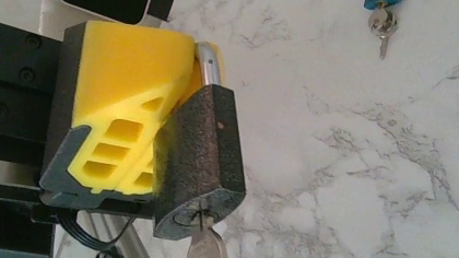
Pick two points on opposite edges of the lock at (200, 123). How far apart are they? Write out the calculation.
Actual size ≈ 4.8 cm
Edge pixels: (199, 227), (201, 43)
Size in the image = √((201 − 199)² + (227 − 43)²) = 184 px
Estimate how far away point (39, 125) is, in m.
0.170
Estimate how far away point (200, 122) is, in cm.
10.0
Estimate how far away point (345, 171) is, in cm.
27.3
